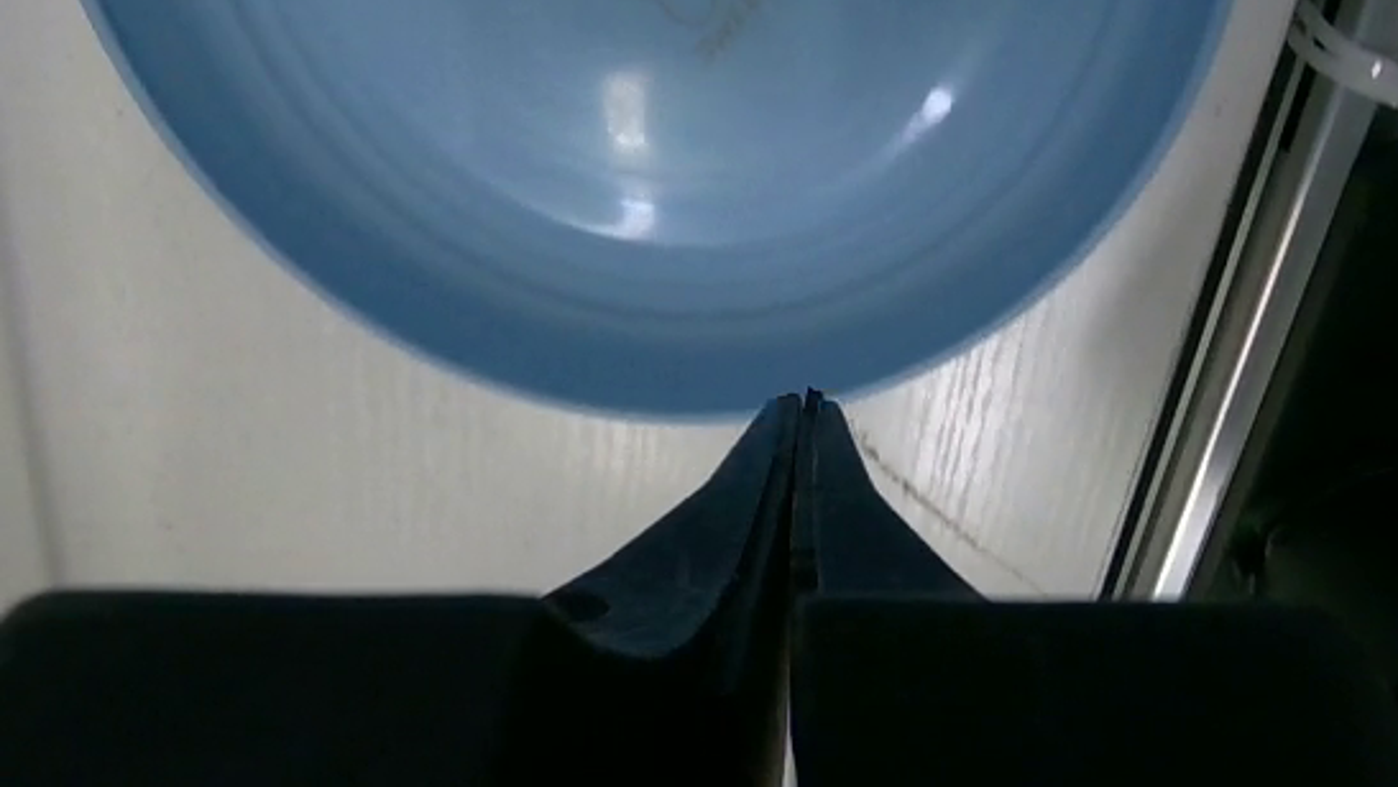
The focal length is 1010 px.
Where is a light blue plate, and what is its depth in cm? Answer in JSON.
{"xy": [683, 57], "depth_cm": 19.8}
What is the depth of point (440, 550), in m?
0.267
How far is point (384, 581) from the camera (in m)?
0.272
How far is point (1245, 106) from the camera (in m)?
0.208
